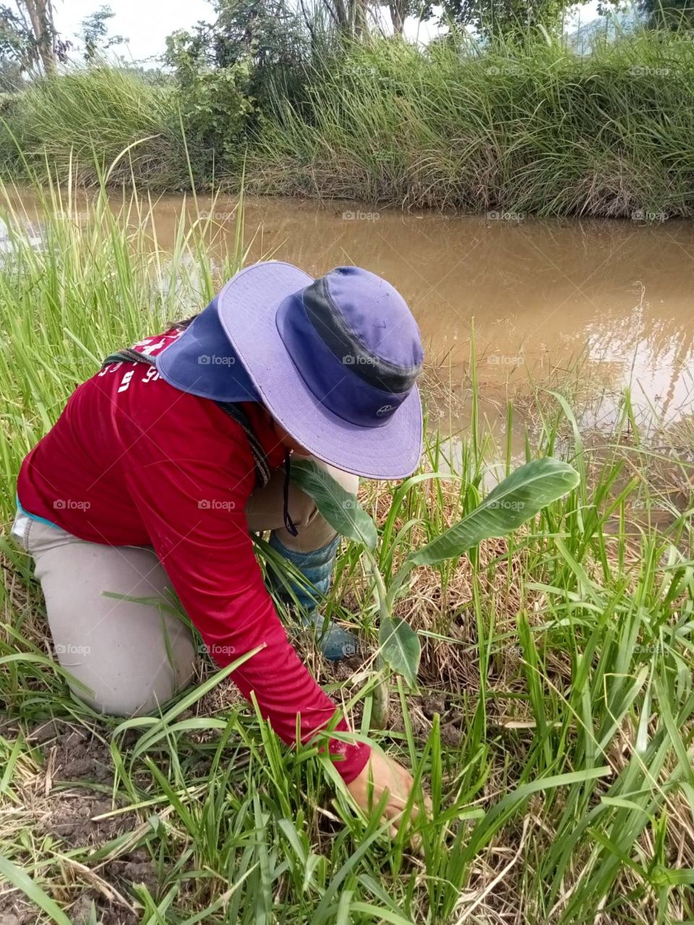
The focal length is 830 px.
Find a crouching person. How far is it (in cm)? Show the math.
Pixel: (221, 484)
Edges: (124, 715), (332, 271)
Apparent size = sqrt((332 - 124)^2 + (715 - 271)^2) = 490 px
Actual size: about 68.5 cm
Distance = focal length * actual size / apparent size = 830 * 68.5 / 490 = 116.0 cm
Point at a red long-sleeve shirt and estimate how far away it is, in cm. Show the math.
Pixel: (184, 518)
Edges: (88, 381), (354, 777)
Apparent size = sqrt((354 - 88)^2 + (777 - 381)^2) = 477 px
Actual size: about 66.4 cm
Distance = focal length * actual size / apparent size = 830 * 66.4 / 477 = 115.5 cm
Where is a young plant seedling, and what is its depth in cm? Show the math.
Pixel: (439, 551)
Edges: (372, 587), (555, 459)
Apparent size = sqrt((555 - 372)^2 + (587 - 459)^2) = 223 px
Actual size: about 30.9 cm
Distance = focal length * actual size / apparent size = 830 * 30.9 / 223 = 115.0 cm
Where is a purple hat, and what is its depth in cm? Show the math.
Pixel: (327, 363)
Edges: (235, 276), (420, 452)
Apparent size = sqrt((420 - 235)^2 + (452 - 276)^2) = 255 px
Actual size: about 32.8 cm
Distance = focal length * actual size / apparent size = 830 * 32.8 / 255 = 106.8 cm
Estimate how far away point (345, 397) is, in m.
1.061
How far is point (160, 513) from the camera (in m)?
1.136
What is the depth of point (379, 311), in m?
1.035
